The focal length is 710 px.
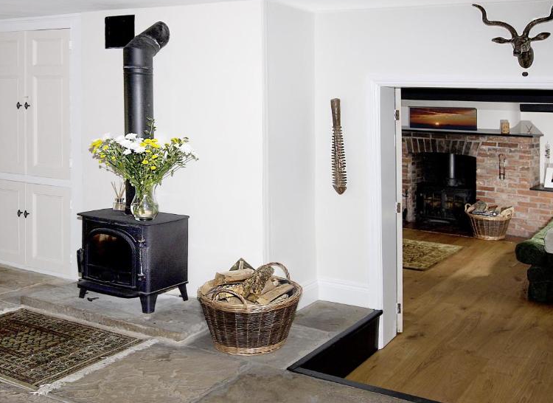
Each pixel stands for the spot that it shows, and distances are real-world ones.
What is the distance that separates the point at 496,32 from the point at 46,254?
12.1 ft

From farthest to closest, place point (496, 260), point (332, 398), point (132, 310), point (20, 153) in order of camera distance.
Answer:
point (496, 260), point (20, 153), point (132, 310), point (332, 398)

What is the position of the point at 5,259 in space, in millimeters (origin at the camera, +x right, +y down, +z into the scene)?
(-2274, 485, 5837)

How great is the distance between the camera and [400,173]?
526cm

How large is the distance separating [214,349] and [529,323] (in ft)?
10.0

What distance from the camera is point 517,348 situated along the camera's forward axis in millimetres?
5284

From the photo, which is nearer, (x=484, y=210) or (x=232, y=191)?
(x=232, y=191)

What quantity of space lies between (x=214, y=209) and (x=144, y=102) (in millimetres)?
852

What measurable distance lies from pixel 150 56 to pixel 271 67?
0.81 m

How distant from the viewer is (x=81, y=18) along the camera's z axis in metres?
5.16

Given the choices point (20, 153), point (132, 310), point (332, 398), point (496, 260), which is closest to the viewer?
point (332, 398)

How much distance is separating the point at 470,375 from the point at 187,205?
2210 millimetres

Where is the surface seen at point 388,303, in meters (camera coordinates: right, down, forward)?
(0.82, 0.75, 5.18)

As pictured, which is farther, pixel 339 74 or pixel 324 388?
pixel 339 74

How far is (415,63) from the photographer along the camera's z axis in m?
4.64

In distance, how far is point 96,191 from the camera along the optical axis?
205 inches

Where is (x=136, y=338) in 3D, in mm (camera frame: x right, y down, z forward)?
(-847, 825, 4210)

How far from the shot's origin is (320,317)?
478 centimetres

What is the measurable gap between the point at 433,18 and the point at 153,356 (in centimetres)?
272

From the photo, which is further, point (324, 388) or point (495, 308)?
point (495, 308)

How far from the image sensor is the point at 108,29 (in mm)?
5022

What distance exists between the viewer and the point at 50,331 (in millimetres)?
4308

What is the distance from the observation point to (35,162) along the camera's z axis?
5.56 metres
